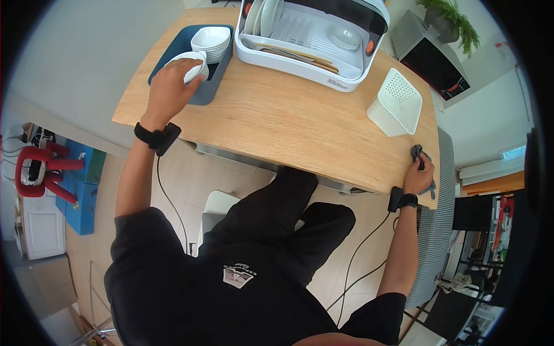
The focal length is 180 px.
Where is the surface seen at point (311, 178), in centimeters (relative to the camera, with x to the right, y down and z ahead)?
(19.4, 2.4, 76.6)

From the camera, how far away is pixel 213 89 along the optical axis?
401 mm

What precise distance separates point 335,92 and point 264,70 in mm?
215

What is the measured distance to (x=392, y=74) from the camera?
0.397 m

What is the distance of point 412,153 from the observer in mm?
424

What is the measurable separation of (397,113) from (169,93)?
2.027ft

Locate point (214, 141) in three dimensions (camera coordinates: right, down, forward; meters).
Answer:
(-0.124, -0.074, 0.407)

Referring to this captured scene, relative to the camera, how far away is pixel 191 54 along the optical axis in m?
0.345

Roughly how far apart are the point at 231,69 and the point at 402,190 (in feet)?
1.972

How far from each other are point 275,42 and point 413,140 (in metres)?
0.560

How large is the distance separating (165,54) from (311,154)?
1.519ft

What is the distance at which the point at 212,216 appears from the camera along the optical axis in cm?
67.7

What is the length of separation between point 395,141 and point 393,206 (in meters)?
0.210

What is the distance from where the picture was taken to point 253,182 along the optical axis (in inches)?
46.77

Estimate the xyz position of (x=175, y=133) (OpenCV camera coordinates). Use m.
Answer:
(-0.188, -0.081, 0.324)

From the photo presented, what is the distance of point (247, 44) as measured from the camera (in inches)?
15.29

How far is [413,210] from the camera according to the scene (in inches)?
13.54

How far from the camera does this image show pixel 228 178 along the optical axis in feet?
3.722

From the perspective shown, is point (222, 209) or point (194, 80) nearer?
point (194, 80)
